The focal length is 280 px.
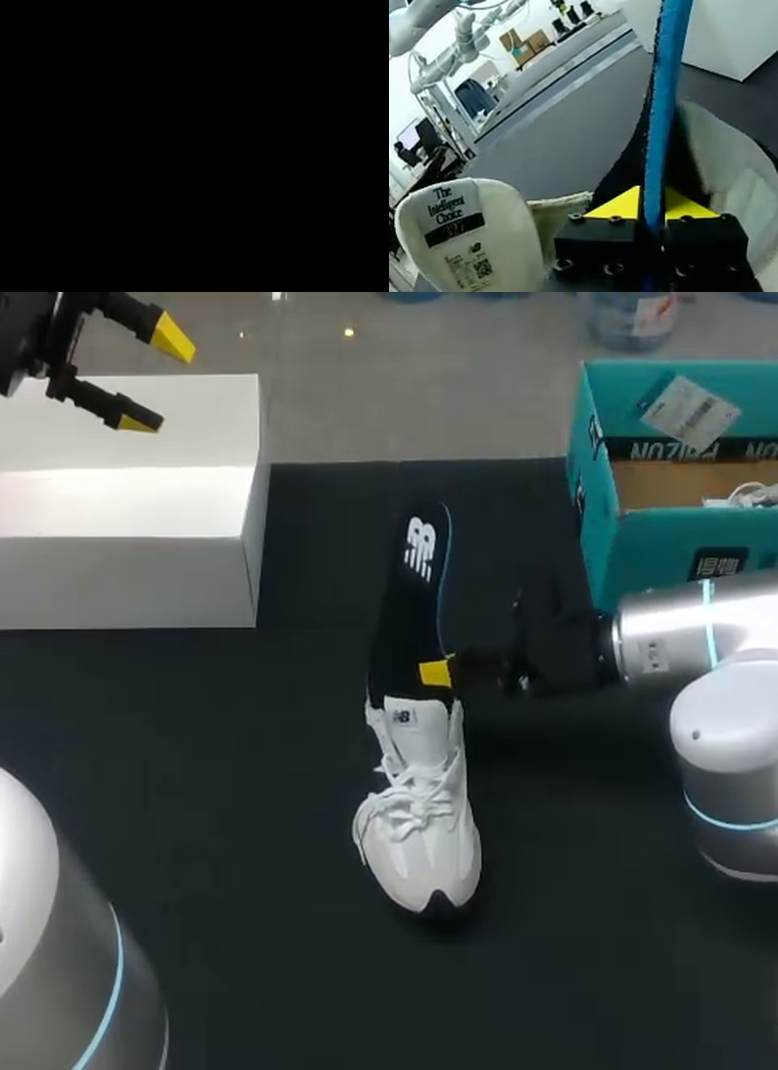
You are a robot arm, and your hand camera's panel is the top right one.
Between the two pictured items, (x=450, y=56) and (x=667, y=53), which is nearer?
(x=667, y=53)

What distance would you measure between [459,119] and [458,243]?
208.1 cm

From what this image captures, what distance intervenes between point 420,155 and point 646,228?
543.6cm

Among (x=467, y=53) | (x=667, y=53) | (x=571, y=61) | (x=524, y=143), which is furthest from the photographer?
(x=467, y=53)

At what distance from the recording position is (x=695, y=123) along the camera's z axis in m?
0.121

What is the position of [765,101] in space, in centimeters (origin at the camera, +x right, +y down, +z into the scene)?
(18.6, -4.0, 24.6)

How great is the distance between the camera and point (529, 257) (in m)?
0.143

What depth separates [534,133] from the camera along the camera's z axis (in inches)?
27.18

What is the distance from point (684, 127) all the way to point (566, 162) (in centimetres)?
33.8

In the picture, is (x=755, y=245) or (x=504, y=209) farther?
(x=504, y=209)

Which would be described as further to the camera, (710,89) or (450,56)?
(450,56)

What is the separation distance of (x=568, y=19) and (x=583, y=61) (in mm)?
2800

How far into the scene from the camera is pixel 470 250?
0.133 meters

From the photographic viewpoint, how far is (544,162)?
0.509 meters

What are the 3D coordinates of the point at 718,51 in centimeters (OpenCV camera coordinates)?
(16.2, -11.2, 30.0)

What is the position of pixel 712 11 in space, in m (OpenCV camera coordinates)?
(0.137, -0.144, 0.256)

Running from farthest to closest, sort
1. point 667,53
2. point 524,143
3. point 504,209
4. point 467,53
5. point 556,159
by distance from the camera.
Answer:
point 467,53 → point 524,143 → point 556,159 → point 504,209 → point 667,53

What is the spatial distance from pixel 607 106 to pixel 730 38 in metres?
0.282

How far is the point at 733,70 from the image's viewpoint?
0.976ft

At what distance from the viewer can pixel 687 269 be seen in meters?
0.073

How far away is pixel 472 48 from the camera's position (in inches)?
60.13

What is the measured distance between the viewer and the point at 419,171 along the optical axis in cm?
171.1

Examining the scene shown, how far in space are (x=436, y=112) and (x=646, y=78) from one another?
5.975 ft
